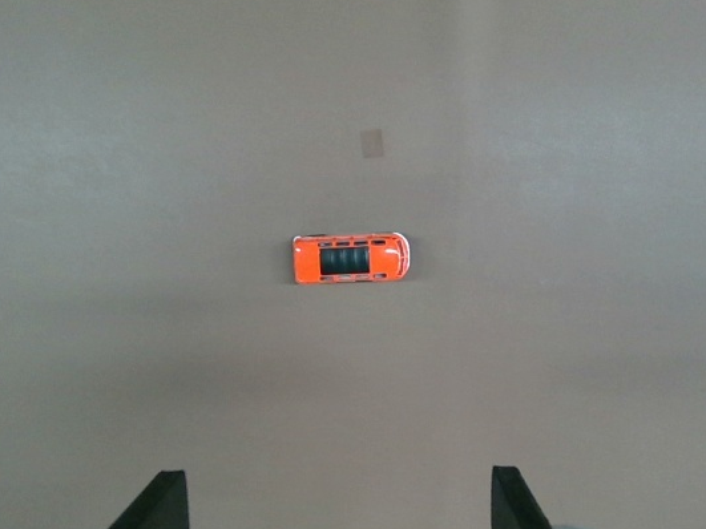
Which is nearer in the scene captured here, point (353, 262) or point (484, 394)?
point (353, 262)

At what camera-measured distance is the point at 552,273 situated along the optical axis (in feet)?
1.877

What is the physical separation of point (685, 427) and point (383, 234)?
43.0 cm

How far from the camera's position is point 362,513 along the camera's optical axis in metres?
0.610

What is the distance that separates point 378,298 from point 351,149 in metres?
0.167

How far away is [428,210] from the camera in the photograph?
0.570 m

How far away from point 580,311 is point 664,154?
0.195 metres

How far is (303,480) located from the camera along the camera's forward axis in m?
0.608

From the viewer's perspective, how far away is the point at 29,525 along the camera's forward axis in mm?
624

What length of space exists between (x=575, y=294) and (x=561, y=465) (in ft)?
0.684

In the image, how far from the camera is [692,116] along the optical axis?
1.799 ft

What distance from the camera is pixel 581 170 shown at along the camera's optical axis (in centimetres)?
55.9

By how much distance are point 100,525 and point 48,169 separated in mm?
424

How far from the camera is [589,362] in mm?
581

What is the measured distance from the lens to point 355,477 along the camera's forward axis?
1.987 feet

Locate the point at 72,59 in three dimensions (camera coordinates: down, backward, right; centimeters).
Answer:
(-21.8, -56.5, -29.8)

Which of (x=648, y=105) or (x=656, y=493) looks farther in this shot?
(x=656, y=493)

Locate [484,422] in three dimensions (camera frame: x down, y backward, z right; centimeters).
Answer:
(18.5, -59.3, 15.5)

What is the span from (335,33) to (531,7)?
0.208 meters

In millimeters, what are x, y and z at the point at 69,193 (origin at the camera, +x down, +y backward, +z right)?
(-78, -580, -311)

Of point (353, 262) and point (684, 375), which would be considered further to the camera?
point (684, 375)
